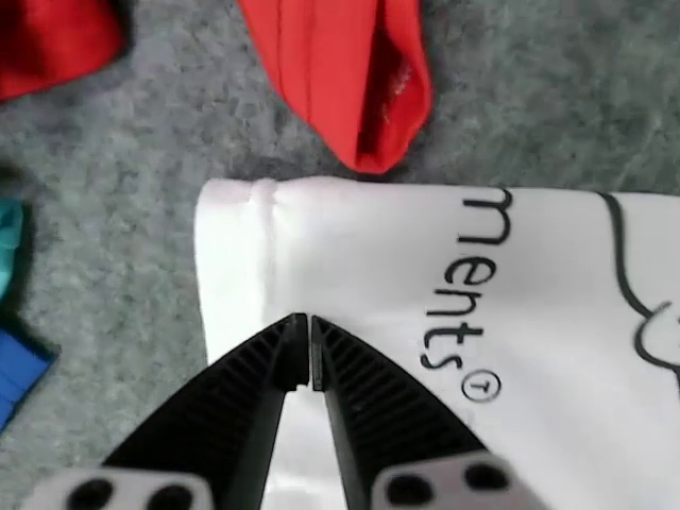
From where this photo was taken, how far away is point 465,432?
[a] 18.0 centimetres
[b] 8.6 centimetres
b

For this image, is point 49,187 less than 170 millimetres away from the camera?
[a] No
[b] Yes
b

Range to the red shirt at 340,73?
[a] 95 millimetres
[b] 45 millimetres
a

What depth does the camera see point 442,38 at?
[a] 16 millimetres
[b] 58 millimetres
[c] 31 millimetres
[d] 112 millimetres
d

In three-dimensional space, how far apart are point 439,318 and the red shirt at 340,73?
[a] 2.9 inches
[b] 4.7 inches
a

